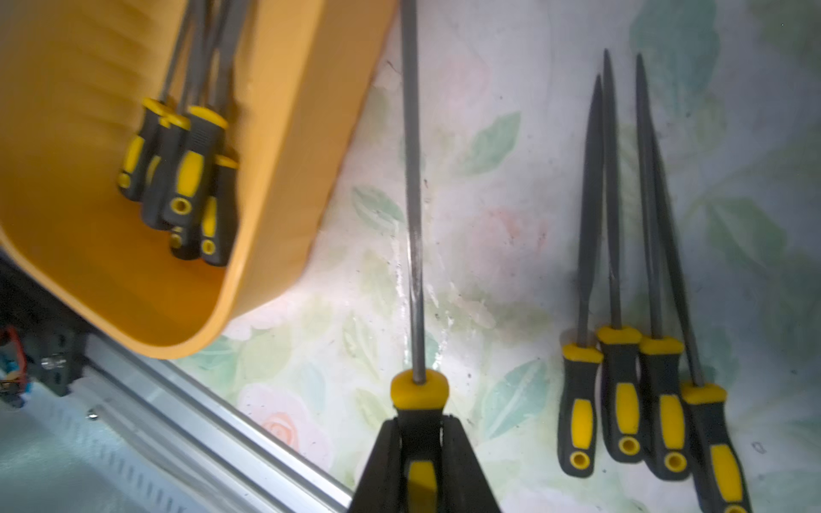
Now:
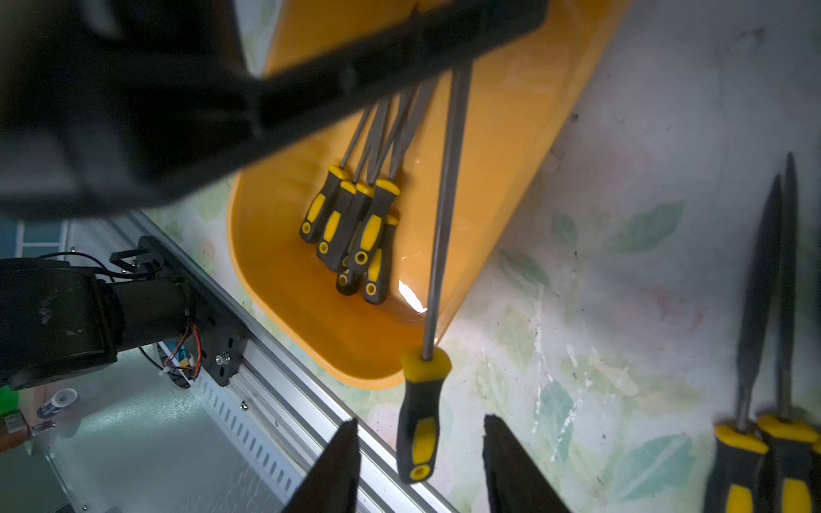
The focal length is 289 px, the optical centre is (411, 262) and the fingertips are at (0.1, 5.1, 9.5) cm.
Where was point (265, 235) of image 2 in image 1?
[55, 190]
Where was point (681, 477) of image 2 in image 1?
[540, 402]
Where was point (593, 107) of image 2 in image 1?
[428, 11]
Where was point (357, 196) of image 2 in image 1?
[172, 130]
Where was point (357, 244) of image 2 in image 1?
[172, 189]
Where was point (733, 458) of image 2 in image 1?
[577, 373]
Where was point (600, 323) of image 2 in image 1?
[455, 256]
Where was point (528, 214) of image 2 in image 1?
[375, 143]
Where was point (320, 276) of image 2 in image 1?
[154, 242]
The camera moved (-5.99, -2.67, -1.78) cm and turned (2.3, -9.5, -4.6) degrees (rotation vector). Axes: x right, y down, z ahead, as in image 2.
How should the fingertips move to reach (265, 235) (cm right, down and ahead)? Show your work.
Match in image 1: (55, 190)
Lens distortion: small
With the camera's turn undone = (55, 190) rotated by (-2.3, 9.5, 4.6) degrees = (163, 191)
Parallax in x = 163 - 265 = -102 px
Pixels from centre = 163 - 411 = -248 px
Depth = (focal length * move right - pixels from centre * move ahead) / parallax = (289 * (-5.99) - (-248) * (-1.78)) / (-102) = (-1731.11 - 441.44) / (-102) = -2172.55 / (-102) = 21.3 cm
Right of the camera = (x - centre x) * depth / focal length = (265 - 411) * 21.3 / 289 = -10.8 cm
Down from the camera = (y - centre y) * depth / focal length = (235 - 262) * 21.3 / 289 = -2.0 cm
From the fingertips = (right, down, depth) - fingertips = (-10.8, -2.0, 21.3) - (0.1, 5.1, 9.5) = (-10.9, -7.1, 11.8) cm
Would the fingertips close on that exact spot? no
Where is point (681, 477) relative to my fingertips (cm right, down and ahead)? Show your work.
Match in image 1: (540, 402)
Lens distortion: small
With the camera's turn undone = (540, 402) rotated by (-2.3, 9.5, 4.6) degrees = (592, 444)
Parallax in x = 592 - 681 = -89 px
Pixels from centre = 592 - 411 = 181 px
Depth = (focal length * move right - pixels from centre * move ahead) / parallax = (289 * (-5.99) - 181 * (-1.78)) / (-89) = (-1731.11 - (-322.18)) / (-89) = -1408.93 / (-89) = 15.8 cm
Right of the camera ~ 14.9 cm
Down from the camera ~ 11.0 cm
From the fingertips = (right, down, depth) - fingertips = (14.9, 11.0, 15.8) - (0.1, 5.1, 9.5) = (14.8, 5.9, 6.3) cm
Would the fingertips close on that exact spot? no
